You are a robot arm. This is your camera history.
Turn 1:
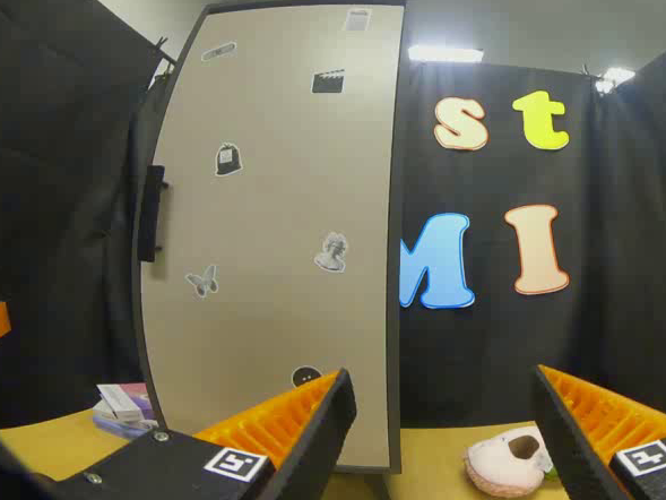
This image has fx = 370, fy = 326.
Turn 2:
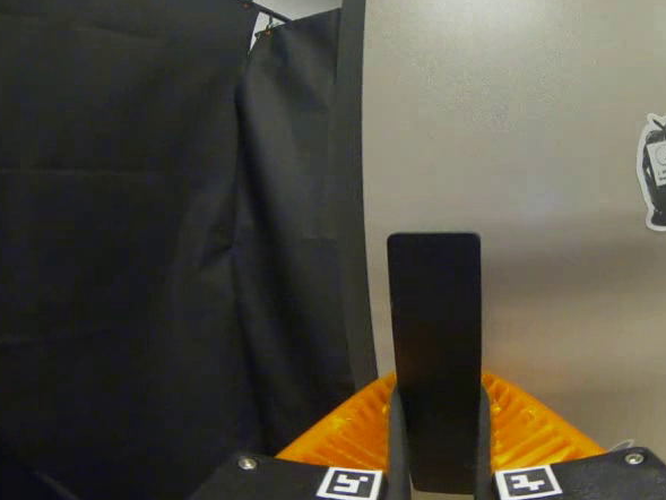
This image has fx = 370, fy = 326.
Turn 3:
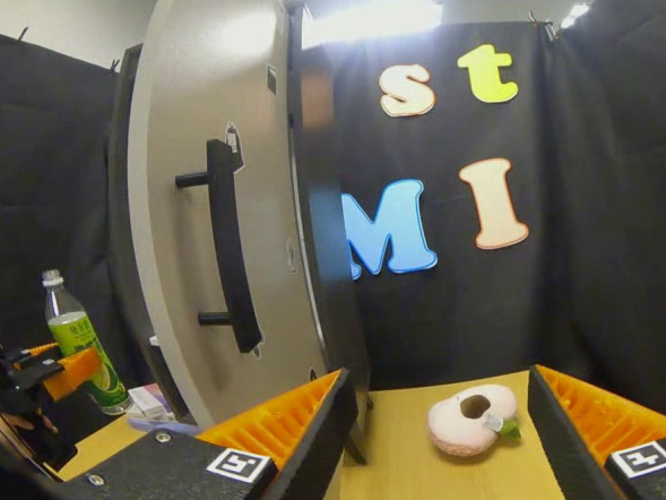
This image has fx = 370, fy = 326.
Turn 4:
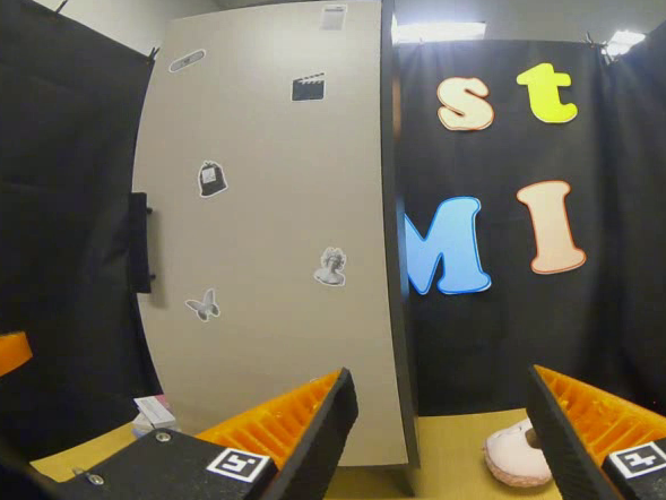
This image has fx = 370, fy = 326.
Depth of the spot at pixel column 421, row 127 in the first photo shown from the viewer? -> 44.1 inches
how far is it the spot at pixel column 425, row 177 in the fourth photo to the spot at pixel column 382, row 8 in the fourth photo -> 23.7 inches
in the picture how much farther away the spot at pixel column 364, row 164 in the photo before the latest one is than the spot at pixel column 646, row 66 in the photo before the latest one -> 21.2 inches
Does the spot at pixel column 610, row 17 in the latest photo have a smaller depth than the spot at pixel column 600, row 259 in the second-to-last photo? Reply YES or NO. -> NO
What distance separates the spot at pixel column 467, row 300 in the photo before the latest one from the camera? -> 35.9 inches
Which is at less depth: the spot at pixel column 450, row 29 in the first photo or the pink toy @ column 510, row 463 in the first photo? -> the pink toy @ column 510, row 463 in the first photo
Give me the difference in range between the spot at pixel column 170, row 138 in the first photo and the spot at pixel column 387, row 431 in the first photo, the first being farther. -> 2.7 inches
